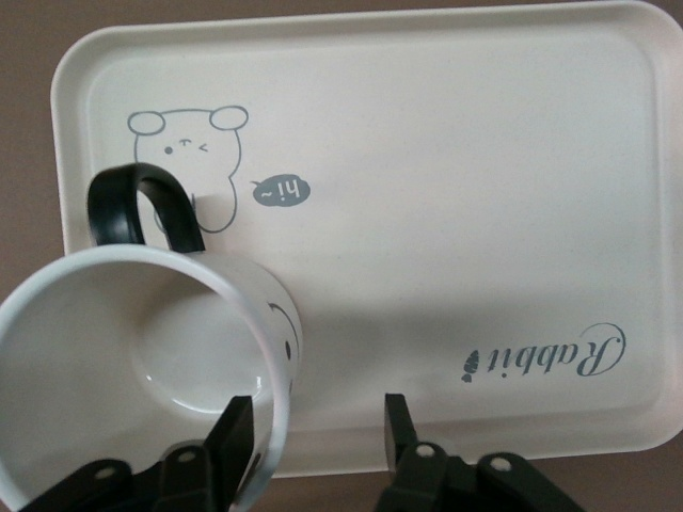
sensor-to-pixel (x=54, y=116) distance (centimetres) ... 19.2
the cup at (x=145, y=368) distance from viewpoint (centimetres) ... 19.9
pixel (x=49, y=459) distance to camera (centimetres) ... 13.0
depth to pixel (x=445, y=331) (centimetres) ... 21.0
